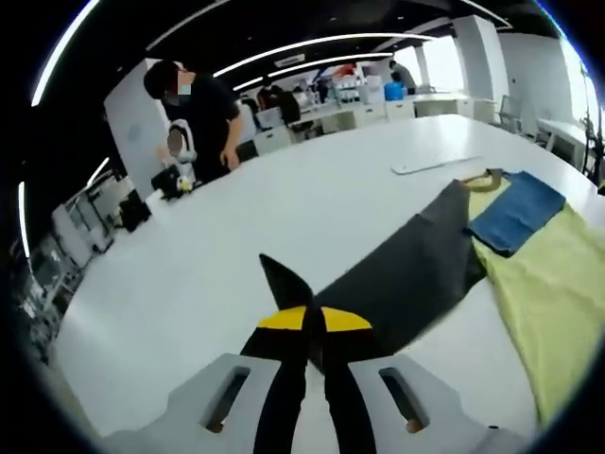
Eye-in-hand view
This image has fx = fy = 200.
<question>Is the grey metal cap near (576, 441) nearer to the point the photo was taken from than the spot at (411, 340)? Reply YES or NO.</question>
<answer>not visible</answer>
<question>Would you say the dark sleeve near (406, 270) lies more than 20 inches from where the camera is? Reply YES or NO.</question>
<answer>NO</answer>
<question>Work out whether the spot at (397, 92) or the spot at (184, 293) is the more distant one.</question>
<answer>the spot at (397, 92)</answer>
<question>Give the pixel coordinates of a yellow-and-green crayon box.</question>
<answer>not visible</answer>
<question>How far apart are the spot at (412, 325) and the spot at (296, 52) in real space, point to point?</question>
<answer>roughly 239.7 inches</answer>
